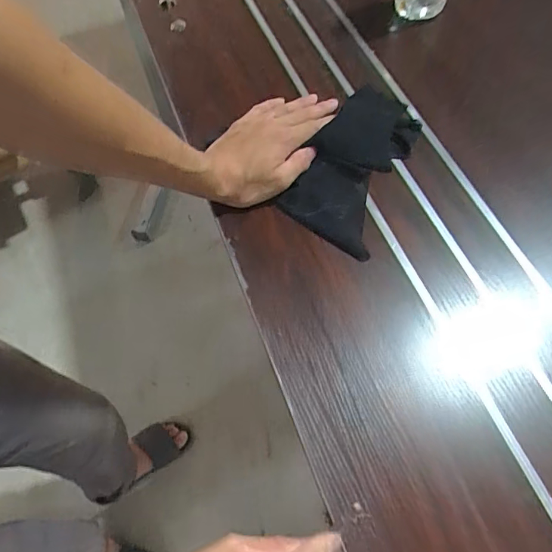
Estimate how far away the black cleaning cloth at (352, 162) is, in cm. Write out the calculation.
Edges: (392, 97), (318, 236)
Actual size ≈ 16.2 cm
Size in pixels = √((392 - 318)² + (236 - 97)²) = 157 px
Focal length ≈ 460 px
Depth = focal length × actual size / size in pixels = 460 × 16.2 / 157 = 47.5 cm
